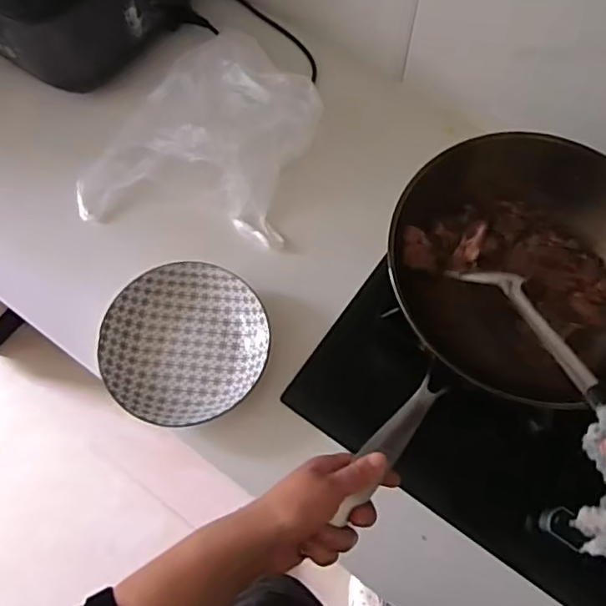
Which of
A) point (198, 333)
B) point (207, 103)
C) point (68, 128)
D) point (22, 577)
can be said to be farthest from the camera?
point (22, 577)

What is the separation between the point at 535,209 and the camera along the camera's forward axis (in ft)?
2.17

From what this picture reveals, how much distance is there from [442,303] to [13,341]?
4.273 ft

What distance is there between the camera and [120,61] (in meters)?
0.89

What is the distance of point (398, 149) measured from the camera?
935mm

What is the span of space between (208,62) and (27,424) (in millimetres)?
1177

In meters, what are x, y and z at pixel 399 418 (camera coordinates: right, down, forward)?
(0.089, 0.107, 0.524)

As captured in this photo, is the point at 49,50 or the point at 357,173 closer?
the point at 49,50

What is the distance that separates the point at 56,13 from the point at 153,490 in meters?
1.17

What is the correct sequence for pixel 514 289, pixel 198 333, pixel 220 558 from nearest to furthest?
pixel 220 558, pixel 514 289, pixel 198 333

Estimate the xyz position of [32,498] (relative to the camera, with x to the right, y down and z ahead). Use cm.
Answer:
(-71.3, 51.7, 149.0)

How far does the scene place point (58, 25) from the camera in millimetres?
725

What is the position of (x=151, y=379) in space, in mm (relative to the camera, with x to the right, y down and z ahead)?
(-189, 95, 704)

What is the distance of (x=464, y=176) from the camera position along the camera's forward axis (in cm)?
63.0

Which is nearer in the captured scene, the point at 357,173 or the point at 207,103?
the point at 207,103

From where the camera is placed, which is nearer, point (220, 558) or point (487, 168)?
point (220, 558)

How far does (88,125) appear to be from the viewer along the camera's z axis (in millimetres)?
1067

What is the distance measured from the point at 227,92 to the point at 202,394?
1.373 feet

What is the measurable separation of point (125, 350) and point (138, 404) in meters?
0.08

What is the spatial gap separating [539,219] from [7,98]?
2.955 ft

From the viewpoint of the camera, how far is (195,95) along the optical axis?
31.45 inches

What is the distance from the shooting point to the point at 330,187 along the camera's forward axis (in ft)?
3.12

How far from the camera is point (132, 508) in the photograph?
148.6cm
